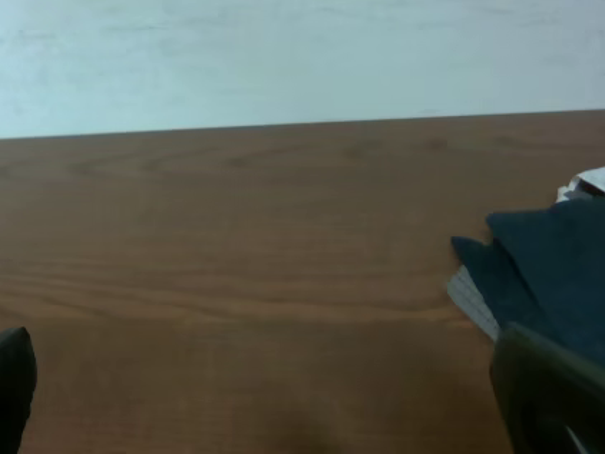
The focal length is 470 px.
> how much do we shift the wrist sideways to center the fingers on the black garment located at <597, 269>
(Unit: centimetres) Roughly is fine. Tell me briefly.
Best guess: 21 cm to the right.
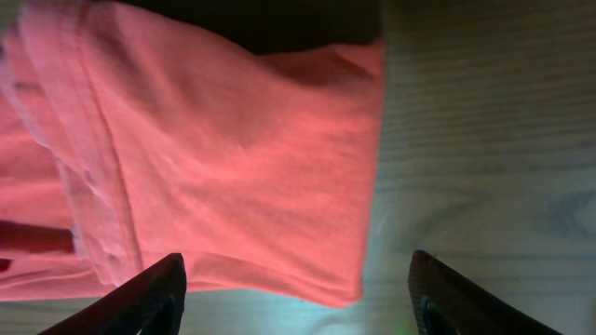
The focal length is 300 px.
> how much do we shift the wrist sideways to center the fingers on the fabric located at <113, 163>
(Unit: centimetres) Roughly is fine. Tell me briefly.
Best guess: 10 cm to the left.
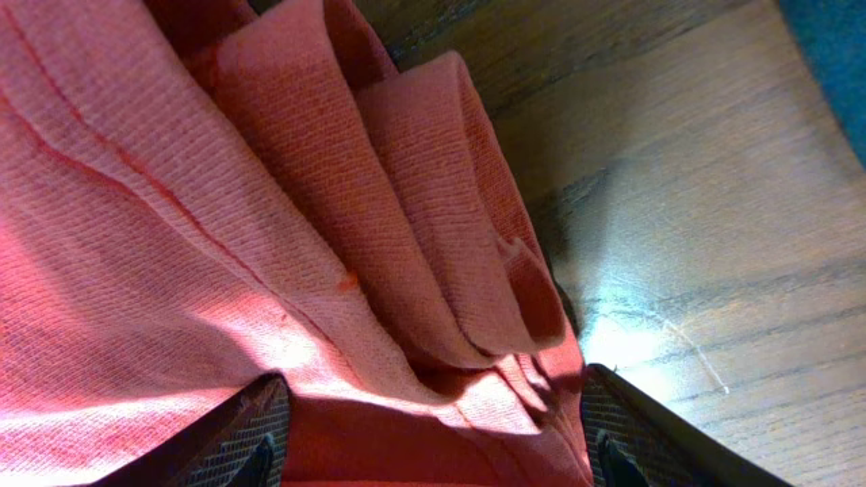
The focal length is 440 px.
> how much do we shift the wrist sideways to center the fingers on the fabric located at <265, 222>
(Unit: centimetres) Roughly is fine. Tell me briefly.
Best guess: 2 cm to the left.
